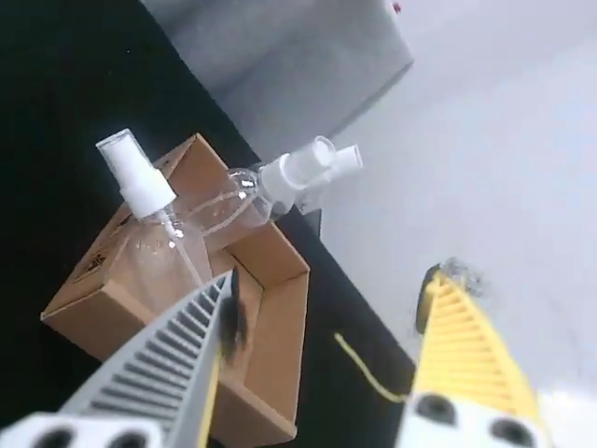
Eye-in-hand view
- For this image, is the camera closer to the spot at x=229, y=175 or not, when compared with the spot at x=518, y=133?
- yes
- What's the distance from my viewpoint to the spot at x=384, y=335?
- The camera sees the spot at x=384, y=335 at a depth of 24.1 inches.
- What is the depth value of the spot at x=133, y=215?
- The spot at x=133, y=215 is at a depth of 9.5 inches.
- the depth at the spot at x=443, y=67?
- The range from the camera to the spot at x=443, y=67 is 52.8 inches.
